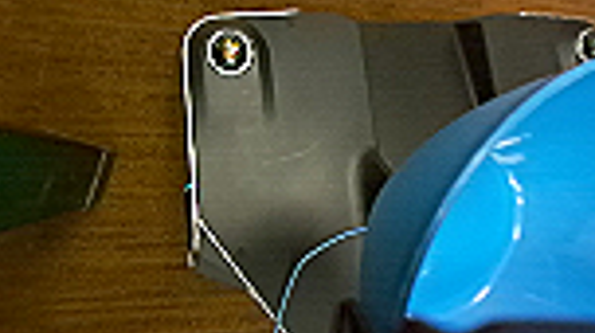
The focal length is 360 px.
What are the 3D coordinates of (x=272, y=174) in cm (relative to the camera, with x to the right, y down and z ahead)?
(-3.0, 0.9, 42.3)

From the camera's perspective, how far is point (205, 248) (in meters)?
0.40

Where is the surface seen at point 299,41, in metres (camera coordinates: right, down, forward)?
(0.003, -0.163, 0.457)

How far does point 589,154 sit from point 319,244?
0.962ft

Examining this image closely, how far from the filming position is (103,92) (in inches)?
19.87

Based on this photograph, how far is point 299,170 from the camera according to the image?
1.407 ft

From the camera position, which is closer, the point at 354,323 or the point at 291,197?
the point at 354,323

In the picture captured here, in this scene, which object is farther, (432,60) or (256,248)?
(432,60)

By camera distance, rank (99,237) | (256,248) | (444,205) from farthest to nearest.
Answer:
1. (99,237)
2. (256,248)
3. (444,205)

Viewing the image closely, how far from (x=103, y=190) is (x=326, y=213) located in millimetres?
334

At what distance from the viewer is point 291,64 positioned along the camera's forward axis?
1.478ft

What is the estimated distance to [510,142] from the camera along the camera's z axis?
0.16 meters

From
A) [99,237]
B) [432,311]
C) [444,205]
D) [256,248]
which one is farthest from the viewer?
[99,237]

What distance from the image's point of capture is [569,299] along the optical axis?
0.545ft

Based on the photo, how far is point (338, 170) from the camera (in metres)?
0.44

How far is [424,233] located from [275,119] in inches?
13.58

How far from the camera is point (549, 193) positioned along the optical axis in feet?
0.56

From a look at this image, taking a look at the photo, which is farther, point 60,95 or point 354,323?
point 60,95

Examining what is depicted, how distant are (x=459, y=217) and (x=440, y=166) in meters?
0.06

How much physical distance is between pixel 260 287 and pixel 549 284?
29.1 cm

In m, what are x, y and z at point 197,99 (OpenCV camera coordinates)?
(-0.119, -0.080, 0.424)

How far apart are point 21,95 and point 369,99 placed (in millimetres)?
625

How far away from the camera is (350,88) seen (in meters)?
0.46
